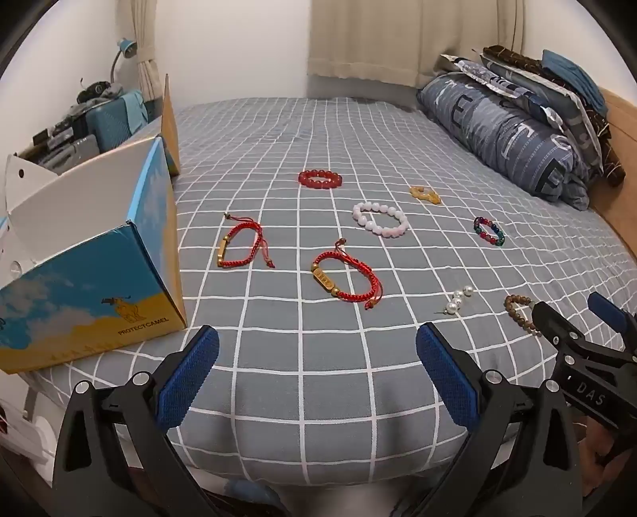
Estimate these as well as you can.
**Compute the depth of point <272, 387> in camera coordinates. Give it in cm. Leave out the unit.**
15.6

**Compute the depth of point <236, 464> in camera coordinates. Give it in cm. Leave out the unit.**
11.5

**Compute the depth of point <195, 373> in camera coordinates. Give it in cm. Leave out the unit.**
8.2

**Compute the depth of point <172, 129> in camera coordinates. Give it in cm. Leave out the unit.**
35.7

**Compute the depth of point <331, 269> in camera coordinates. Give it in cm. Leave out the unit.**
25.0

**Compute the depth of point <387, 411> in camera coordinates. Give it in cm. Leave out the unit.**
14.3

